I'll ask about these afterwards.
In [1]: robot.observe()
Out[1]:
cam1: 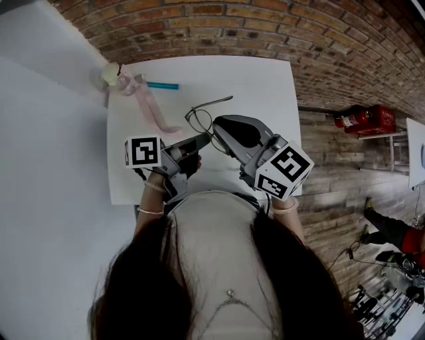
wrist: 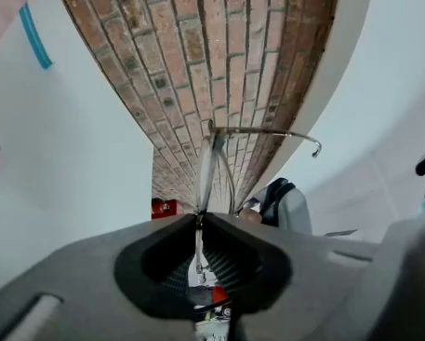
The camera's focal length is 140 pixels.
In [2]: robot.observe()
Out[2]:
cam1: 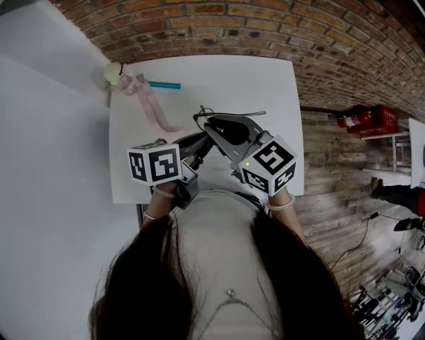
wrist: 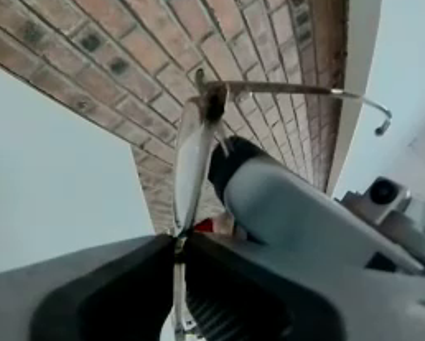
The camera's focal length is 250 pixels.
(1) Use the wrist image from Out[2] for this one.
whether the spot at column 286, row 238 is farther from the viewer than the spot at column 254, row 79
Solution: no
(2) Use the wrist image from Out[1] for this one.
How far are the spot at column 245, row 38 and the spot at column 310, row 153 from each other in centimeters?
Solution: 66.3 cm
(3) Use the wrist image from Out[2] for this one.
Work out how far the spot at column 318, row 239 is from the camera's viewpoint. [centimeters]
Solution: 7.7 cm
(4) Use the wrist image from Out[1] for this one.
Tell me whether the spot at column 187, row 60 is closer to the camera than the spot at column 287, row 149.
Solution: yes
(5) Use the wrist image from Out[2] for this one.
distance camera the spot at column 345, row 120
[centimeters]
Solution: 113.5 cm
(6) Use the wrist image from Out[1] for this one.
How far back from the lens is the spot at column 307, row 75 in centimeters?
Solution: 41.7 cm
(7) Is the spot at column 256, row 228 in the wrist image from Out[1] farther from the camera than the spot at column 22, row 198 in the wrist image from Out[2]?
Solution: no
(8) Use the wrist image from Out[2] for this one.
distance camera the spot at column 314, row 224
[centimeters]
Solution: 7.7 cm
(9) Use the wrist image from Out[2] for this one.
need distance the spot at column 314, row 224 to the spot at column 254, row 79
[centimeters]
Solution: 66.2 cm
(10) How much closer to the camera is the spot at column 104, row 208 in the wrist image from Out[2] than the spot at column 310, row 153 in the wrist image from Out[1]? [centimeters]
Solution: 24.5 cm
